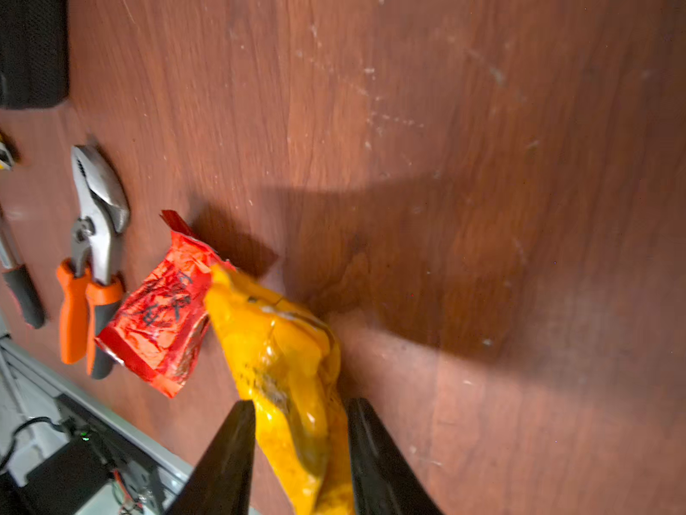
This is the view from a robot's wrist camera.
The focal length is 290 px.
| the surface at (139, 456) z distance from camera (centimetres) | 26 |
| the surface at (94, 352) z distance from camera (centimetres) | 20 |
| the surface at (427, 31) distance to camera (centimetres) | 8 |
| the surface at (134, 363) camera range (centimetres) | 14 |
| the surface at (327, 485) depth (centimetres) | 9 |
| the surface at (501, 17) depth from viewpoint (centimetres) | 8 |
